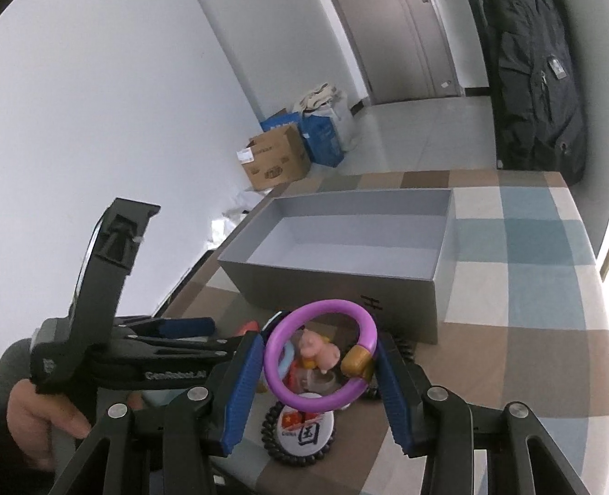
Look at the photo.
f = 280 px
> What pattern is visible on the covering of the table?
Large checks
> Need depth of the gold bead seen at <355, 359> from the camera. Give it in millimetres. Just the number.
102
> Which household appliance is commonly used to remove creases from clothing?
An iron
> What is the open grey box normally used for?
Storing or holding items
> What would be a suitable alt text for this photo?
Gripper holding a purple ring above a table
